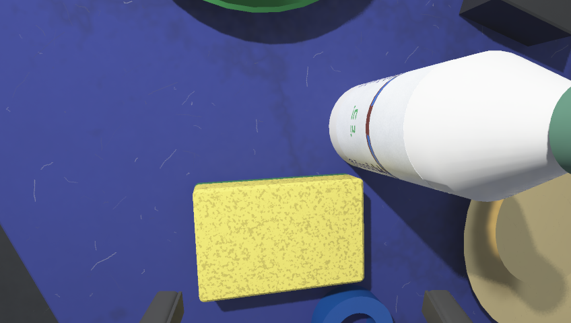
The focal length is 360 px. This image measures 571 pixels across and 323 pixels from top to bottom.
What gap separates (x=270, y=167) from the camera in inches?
9.76

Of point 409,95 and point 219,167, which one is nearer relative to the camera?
point 409,95

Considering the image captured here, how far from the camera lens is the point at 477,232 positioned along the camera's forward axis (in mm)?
271

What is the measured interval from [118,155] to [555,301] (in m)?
0.358

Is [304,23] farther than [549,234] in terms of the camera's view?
No

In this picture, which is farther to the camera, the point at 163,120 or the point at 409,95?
the point at 163,120

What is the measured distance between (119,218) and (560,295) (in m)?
0.352

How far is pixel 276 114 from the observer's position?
24.5 cm

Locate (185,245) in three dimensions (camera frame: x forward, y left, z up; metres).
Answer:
(0.241, 0.067, -0.056)

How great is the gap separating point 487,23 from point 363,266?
7.80 inches

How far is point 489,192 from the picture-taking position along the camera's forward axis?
0.138 meters

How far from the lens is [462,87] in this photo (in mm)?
132

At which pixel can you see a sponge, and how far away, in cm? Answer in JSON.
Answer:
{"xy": [278, 235], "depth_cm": 22.4}

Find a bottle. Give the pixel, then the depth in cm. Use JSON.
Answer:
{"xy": [460, 126], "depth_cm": 13.0}

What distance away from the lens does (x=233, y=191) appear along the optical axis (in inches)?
8.47

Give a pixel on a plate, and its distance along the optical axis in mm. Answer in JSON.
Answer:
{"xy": [522, 254], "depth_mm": 294}

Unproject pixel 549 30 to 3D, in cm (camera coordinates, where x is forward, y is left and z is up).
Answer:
(24.7, -18.2, 9.0)

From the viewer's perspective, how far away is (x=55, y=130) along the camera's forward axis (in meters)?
0.218

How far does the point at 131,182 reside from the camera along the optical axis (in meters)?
0.230

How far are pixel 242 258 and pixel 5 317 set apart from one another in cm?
126.1
